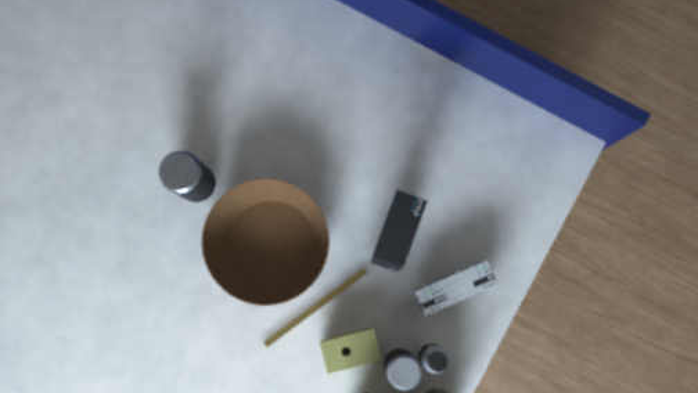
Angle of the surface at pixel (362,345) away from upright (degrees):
90
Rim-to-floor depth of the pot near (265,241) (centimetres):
7.9
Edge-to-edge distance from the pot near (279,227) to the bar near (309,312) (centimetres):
4.3
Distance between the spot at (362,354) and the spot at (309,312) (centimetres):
12.5
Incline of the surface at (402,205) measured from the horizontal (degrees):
0
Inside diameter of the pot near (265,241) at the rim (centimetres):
19.9
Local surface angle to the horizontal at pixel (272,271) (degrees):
0
